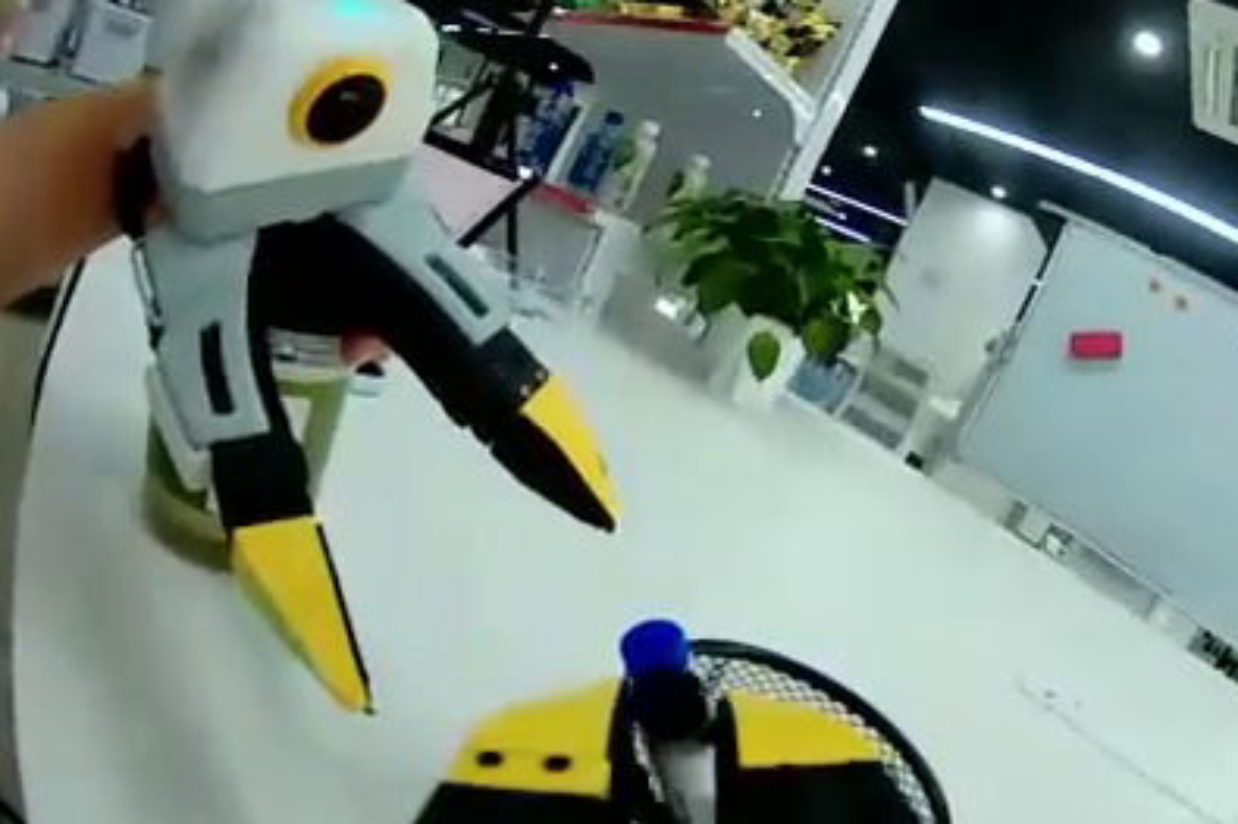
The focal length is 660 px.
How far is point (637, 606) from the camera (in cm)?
34.6
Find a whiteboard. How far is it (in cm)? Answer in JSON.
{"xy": [1217, 455], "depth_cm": 96.6}
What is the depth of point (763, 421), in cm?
95.5
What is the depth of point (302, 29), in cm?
12.1
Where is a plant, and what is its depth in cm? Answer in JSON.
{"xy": [763, 258], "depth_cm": 90.5}
